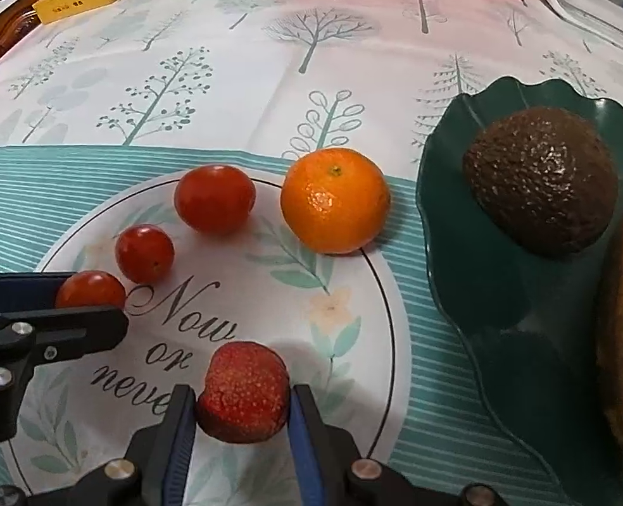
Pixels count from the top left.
[INFO] closer: the surface at column 380, row 450 or the surface at column 342, row 102: the surface at column 380, row 450
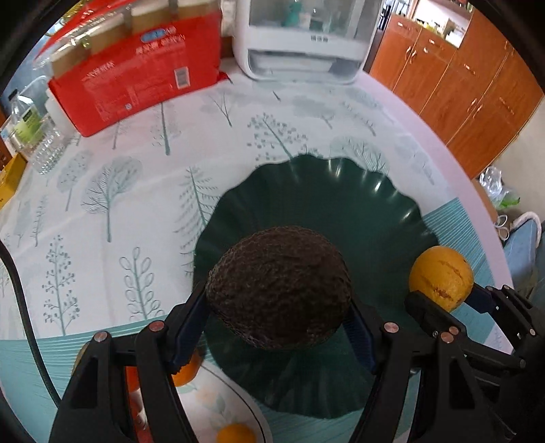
[INFO] closer: the surface at column 171, row 298 or the surface at column 430, row 293: the surface at column 430, row 293
